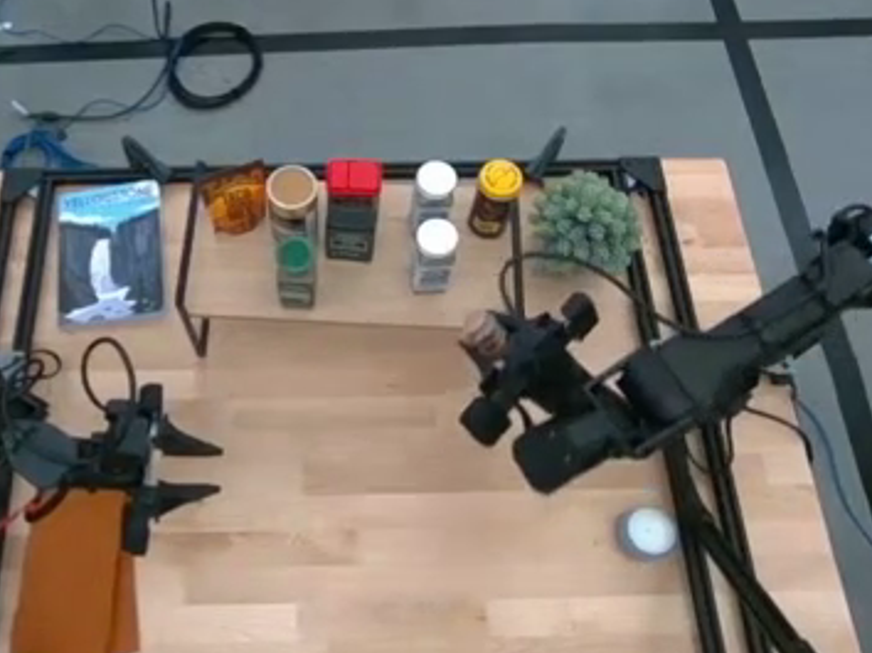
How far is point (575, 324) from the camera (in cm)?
79.8
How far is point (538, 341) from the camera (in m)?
0.739
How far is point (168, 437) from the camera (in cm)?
88.9
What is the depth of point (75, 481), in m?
0.853
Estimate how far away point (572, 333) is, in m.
0.815
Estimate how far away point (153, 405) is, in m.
0.897
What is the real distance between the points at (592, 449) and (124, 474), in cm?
47.8
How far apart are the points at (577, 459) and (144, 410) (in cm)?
47.6
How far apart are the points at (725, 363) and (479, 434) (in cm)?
23.8
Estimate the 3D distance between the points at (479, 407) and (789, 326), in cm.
28.4
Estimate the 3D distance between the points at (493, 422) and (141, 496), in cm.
38.0
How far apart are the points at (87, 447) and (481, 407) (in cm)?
42.5
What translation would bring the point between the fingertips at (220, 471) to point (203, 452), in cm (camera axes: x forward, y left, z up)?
1.2, 2.2, 2.0
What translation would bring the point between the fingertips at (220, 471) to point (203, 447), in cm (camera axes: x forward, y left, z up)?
0.5, 2.0, 2.7
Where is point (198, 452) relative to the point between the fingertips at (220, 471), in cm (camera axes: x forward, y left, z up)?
1.4, 2.7, 2.0
